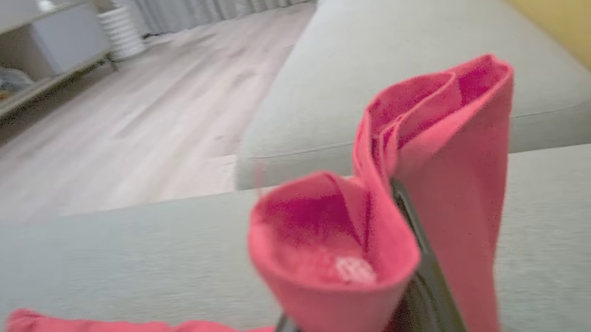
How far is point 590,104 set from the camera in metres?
0.43

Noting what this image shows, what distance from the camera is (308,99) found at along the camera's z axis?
2.025 ft

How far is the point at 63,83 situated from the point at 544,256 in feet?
11.64

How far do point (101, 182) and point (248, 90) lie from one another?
733mm

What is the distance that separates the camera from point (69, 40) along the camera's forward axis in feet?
8.70

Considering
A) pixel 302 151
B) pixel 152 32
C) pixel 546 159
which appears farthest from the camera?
pixel 152 32

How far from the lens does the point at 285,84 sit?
0.72m

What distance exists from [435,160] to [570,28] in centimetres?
67.3

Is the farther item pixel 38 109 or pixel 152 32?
pixel 152 32

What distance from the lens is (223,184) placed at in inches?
47.82

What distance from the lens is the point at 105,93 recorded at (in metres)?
2.56

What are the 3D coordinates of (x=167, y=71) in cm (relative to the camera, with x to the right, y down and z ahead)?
(-81.0, -61.0, 264.3)

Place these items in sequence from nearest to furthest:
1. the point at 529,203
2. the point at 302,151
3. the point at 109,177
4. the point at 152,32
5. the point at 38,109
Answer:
1. the point at 529,203
2. the point at 302,151
3. the point at 109,177
4. the point at 38,109
5. the point at 152,32

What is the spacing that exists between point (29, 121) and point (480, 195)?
2866 mm

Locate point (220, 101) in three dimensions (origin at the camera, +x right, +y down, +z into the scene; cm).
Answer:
(-33.6, -29.7, 185.4)

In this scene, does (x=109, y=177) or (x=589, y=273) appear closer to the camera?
(x=589, y=273)

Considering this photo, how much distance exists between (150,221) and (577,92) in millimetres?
543

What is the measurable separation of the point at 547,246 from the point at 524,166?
0.369ft

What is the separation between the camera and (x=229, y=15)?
3.75 m

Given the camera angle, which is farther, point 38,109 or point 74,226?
point 38,109

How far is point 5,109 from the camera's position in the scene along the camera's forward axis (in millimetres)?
2223

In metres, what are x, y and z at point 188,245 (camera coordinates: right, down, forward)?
(-0.094, 0.072, 0.367)

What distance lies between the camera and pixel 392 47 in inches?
26.61
